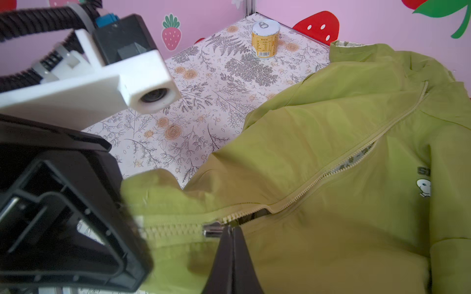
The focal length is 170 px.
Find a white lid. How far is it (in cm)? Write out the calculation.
Location: (265, 28)
Edge pixels: (252, 31), (279, 24)
Span in the image = √((279 - 252)² + (31 - 24)²) = 28 px
Real span ≈ 7.3 cm
Distance from the camera = focal length × real span / span in the image = 170 × 7.3 / 28 = 44.3 cm
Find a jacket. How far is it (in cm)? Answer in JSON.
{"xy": [349, 155], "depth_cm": 24.6}
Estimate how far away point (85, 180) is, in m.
0.089
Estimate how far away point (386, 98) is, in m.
0.276
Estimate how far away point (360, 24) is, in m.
0.415
